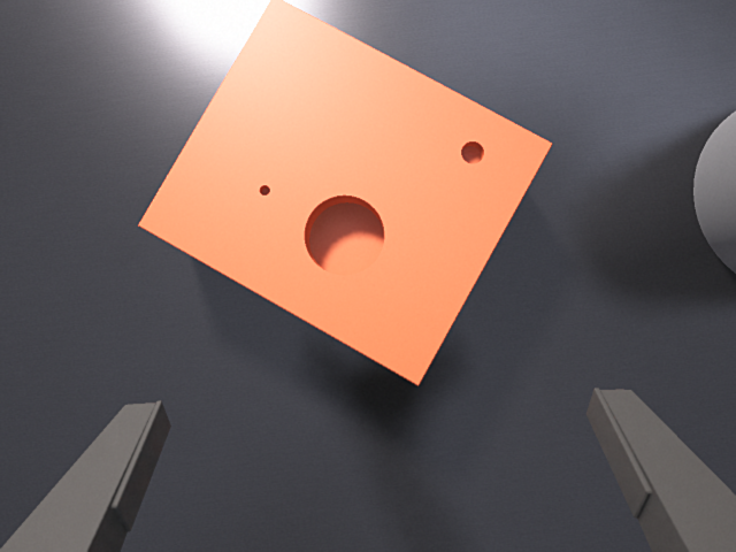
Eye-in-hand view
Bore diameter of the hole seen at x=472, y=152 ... 11 millimeters
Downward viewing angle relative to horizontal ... 86 deg
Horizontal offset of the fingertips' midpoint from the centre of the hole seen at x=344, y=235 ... 61 millimeters
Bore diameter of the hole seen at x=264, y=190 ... 5 millimeters
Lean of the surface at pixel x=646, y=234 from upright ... 90 deg
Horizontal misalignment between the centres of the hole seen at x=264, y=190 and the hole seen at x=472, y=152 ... 100 millimeters
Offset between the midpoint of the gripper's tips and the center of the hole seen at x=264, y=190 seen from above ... 97 millimeters
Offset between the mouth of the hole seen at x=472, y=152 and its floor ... 7 millimeters
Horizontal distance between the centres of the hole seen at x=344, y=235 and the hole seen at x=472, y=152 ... 72 millimeters
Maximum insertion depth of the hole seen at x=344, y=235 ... 17 millimeters
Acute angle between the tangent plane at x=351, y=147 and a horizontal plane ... 0 deg
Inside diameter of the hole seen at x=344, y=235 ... 38 millimeters
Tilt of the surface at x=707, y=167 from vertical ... 5 deg
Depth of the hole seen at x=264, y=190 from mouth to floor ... 5 millimeters
